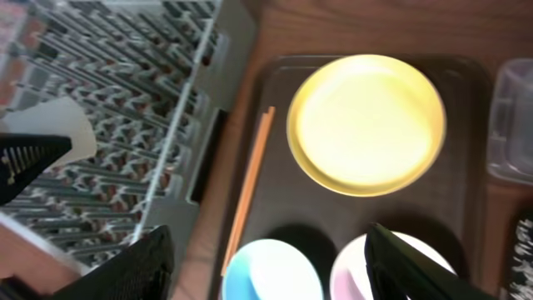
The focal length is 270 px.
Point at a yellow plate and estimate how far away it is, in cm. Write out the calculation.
Location: (367, 117)
Edges: (287, 125), (445, 125)
Size in pixels = 445 - 287 = 158 px
Real size ~ 18.8 cm
Distance from the camera = focal length * real size / size in pixels = 270 * 18.8 / 158 = 32.1 cm
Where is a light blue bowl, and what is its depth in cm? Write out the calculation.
Location: (271, 273)
Edges: (226, 269), (314, 269)
Size in pixels = 314 - 226 = 88 px
Real size ~ 10.9 cm
Distance from the camera = focal length * real size / size in pixels = 270 * 10.9 / 88 = 33.4 cm
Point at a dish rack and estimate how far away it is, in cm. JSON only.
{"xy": [143, 58], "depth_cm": 52.2}
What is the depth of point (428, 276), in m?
0.060
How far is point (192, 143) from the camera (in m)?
0.382
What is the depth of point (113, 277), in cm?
6.5
